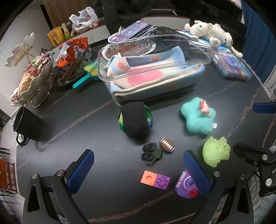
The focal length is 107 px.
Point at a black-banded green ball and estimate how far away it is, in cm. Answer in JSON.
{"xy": [135, 120], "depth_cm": 16.0}
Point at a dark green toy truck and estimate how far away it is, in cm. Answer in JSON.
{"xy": [151, 154], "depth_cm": 16.5}
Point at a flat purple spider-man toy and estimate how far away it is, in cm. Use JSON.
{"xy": [185, 183], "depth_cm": 13.9}
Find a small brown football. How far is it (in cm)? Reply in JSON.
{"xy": [166, 145], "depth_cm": 17.5}
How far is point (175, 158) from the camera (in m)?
0.18
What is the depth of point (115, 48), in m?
0.28
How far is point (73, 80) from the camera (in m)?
0.28
